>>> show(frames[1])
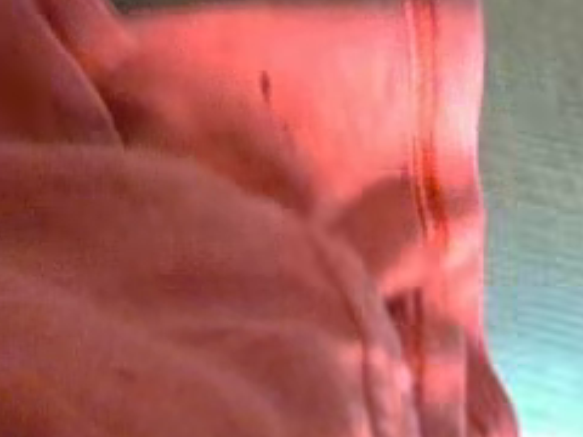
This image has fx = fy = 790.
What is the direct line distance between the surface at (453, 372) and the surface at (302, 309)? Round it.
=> The real-world distance between the surface at (453, 372) and the surface at (302, 309) is approximately 4 cm.
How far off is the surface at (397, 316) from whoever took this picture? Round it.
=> Looking through the camera, the surface at (397, 316) is about 16 cm away.
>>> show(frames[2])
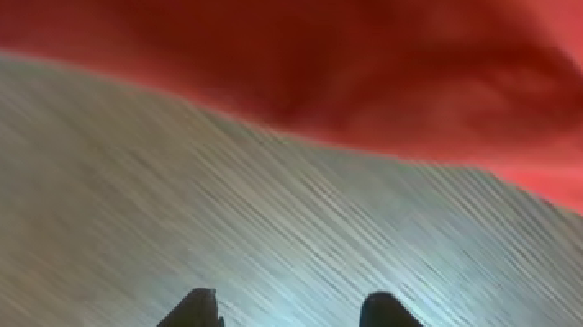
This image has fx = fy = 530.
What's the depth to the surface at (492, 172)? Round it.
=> The surface at (492, 172) sits 15 cm from the camera.
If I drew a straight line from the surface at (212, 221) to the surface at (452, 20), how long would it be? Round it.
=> The direct distance between the surface at (212, 221) and the surface at (452, 20) works out to 9 cm.
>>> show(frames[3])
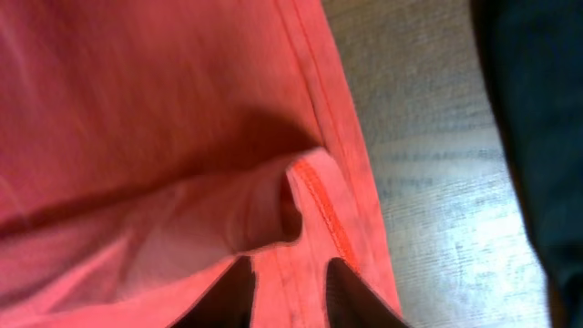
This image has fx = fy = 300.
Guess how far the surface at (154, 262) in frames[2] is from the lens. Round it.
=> The z-distance from the camera to the surface at (154, 262) in frames[2] is 17 cm.
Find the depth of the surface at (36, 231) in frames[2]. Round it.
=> The camera depth at the surface at (36, 231) in frames[2] is 17 cm.
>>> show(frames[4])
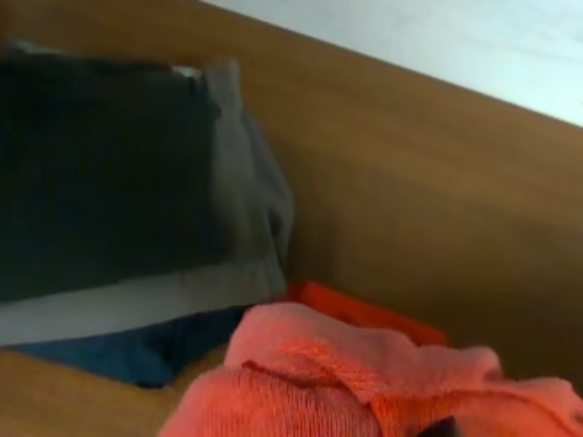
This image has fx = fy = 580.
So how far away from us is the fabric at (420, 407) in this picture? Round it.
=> The fabric at (420, 407) appears at a camera distance of 8 cm.
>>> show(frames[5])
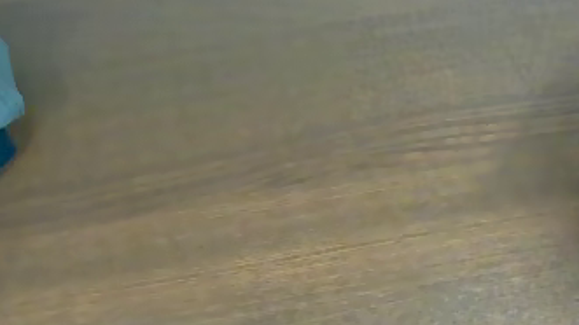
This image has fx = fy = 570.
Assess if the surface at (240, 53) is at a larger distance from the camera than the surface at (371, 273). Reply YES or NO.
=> YES
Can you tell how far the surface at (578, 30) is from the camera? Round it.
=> Measured from the camera, the surface at (578, 30) is 56 cm away.
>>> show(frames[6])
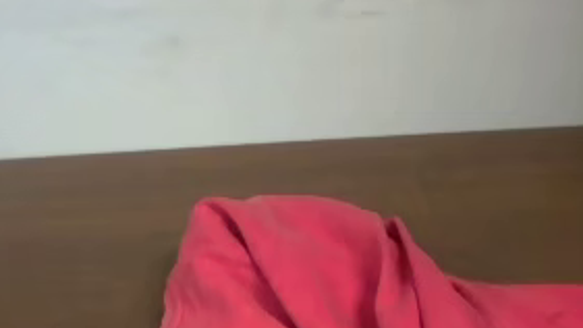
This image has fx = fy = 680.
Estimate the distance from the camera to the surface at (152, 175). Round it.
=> The distance from the camera to the surface at (152, 175) is 58 cm.
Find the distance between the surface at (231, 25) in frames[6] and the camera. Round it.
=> The surface at (231, 25) in frames[6] appears at a camera distance of 59 cm.
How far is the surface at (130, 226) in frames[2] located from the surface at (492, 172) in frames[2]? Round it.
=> The surface at (130, 226) in frames[2] and the surface at (492, 172) in frames[2] are 11 cm apart.
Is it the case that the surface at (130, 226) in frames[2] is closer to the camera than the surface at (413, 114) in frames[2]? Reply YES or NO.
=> NO
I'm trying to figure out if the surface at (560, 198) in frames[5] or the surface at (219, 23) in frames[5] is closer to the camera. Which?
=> Looking at the surface at (560, 198) in frames[5] and the surface at (219, 23) in frames[5], what sits nearer the lens is the surface at (560, 198) in frames[5].
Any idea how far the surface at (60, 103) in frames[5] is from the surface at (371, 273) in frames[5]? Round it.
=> The distance from the surface at (60, 103) in frames[5] to the surface at (371, 273) in frames[5] is 30 cm.
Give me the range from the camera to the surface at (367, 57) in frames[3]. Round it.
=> From the lens, the surface at (367, 57) in frames[3] is about 10 cm away.
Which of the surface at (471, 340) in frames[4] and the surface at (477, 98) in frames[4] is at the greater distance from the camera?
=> Of the surface at (471, 340) in frames[4] and the surface at (477, 98) in frames[4], the camera is farther from the surface at (477, 98) in frames[4].
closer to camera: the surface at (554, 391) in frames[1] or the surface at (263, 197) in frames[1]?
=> For the surface at (554, 391) in frames[1] versus the surface at (263, 197) in frames[1], closer to the camera is the surface at (263, 197) in frames[1].
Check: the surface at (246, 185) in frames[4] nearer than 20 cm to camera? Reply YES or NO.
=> NO
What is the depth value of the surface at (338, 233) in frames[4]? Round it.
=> By my estimate, the surface at (338, 233) in frames[4] is 56 cm from the camera.
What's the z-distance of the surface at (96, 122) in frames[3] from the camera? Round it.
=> The distance between the lens and the surface at (96, 122) in frames[3] is 12 cm.
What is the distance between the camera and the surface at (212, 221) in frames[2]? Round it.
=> The surface at (212, 221) in frames[2] sits 16 cm from the camera.
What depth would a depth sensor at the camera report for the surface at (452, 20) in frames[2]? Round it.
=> Seen from the camera, the surface at (452, 20) in frames[2] lies at a depth of 13 cm.
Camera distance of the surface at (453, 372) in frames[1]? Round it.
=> The camera sees the surface at (453, 372) in frames[1] at a depth of 17 cm.
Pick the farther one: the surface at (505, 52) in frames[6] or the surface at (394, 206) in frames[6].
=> Comparing the surface at (394, 206) in frames[6] and the surface at (505, 52) in frames[6], the more distant object is the surface at (505, 52) in frames[6].
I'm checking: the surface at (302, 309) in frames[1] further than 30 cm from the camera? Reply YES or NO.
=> NO
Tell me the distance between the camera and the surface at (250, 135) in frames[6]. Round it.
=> The camera depth at the surface at (250, 135) in frames[6] is 63 cm.
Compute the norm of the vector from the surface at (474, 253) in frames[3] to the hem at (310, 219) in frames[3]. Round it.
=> The real-world distance between the surface at (474, 253) in frames[3] and the hem at (310, 219) in frames[3] is approximately 7 cm.
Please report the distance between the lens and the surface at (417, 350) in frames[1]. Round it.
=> The distance from the camera to the surface at (417, 350) in frames[1] is 16 cm.
